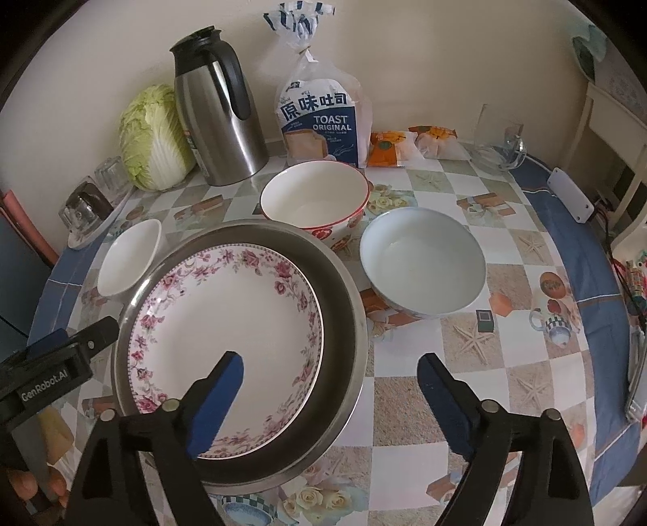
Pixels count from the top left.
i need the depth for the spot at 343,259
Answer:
Somewhere near 27.0cm.
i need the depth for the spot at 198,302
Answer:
Somewhere near 21.6cm.
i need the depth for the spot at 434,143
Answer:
Somewhere near 34.1cm.
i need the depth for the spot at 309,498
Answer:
Somewhere near 14.8cm.
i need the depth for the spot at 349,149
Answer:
Somewhere near 32.8cm.
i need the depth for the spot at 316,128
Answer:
Somewhere near 30.1cm.
